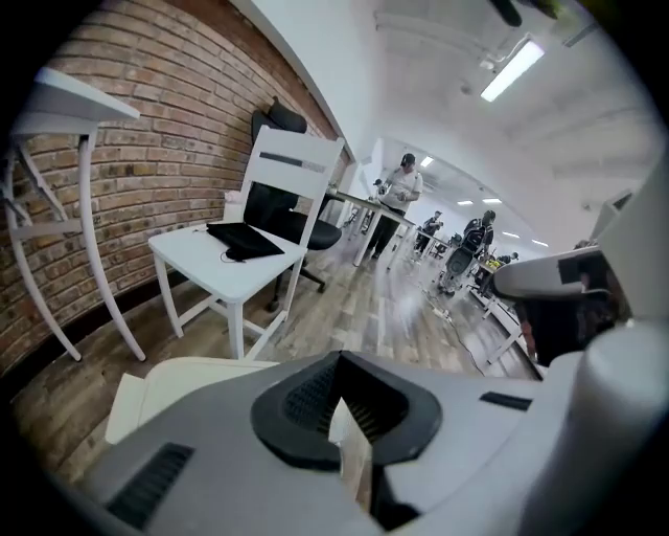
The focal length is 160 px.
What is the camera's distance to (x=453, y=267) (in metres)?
2.02

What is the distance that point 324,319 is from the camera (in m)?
0.91

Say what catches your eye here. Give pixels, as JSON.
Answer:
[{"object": "lid", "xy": [168, 382]}]

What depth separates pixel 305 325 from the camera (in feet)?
2.68

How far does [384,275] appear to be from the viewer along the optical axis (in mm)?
1952

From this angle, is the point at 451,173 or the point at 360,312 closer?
the point at 360,312

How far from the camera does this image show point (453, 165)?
2.16 meters

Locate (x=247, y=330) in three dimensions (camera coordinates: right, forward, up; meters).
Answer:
(-0.411, 0.641, -0.273)

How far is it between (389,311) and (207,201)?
4.800ft

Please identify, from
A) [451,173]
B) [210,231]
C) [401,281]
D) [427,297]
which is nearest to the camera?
[210,231]

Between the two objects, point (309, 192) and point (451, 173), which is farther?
point (451, 173)

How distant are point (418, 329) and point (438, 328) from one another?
30.6 cm

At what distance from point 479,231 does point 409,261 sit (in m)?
1.74

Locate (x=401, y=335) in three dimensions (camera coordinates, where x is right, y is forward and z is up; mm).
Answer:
(456, 1018, -456)

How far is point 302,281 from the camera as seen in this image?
46.57 inches

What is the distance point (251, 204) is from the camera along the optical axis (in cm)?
70.6

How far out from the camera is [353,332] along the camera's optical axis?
0.90 m

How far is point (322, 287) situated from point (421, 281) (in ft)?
6.33
